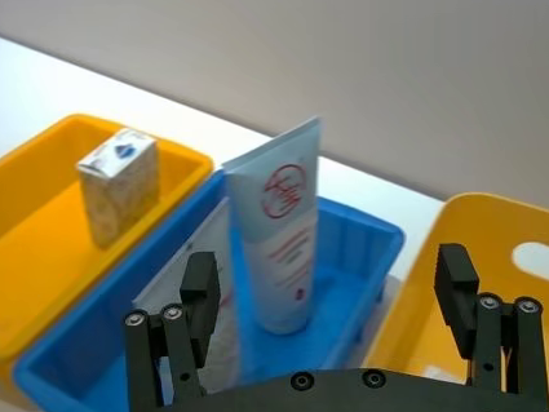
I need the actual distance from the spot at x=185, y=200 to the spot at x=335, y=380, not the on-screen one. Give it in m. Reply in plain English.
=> Close to 0.335 meters.
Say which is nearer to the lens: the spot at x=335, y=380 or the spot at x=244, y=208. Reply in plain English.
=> Pretty sure it's the spot at x=335, y=380.
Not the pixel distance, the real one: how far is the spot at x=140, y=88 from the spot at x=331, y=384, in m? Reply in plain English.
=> About 0.642 meters apart.
